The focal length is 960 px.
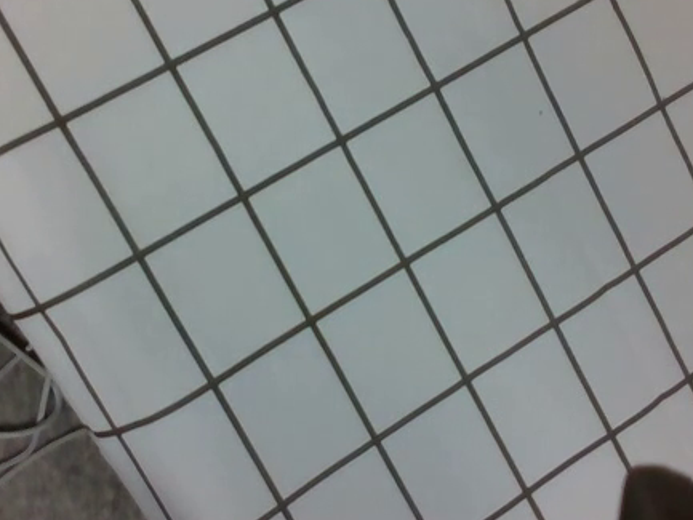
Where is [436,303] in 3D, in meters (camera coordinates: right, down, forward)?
(0.032, 0.015, 0.346)

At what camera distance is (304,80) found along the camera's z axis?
12.83 inches

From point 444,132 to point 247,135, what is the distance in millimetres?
72

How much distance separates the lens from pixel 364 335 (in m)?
0.34

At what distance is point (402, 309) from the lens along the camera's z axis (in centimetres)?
34.2

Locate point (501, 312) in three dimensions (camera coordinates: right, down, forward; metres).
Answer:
(0.056, 0.019, 0.355)

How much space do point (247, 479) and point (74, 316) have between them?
0.264ft

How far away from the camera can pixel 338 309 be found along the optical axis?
33.3cm

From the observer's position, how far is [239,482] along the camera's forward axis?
0.32 meters

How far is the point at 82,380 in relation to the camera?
30.5 centimetres

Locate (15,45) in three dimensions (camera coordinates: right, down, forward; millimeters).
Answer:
(-101, -66, 293)

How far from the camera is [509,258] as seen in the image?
1.167 ft

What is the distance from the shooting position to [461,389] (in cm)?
35.1

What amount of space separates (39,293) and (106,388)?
3.7 centimetres

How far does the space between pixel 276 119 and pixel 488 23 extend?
0.09 metres

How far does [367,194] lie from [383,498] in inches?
4.24

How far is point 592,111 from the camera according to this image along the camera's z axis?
0.37 metres

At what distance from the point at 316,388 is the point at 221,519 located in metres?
0.05
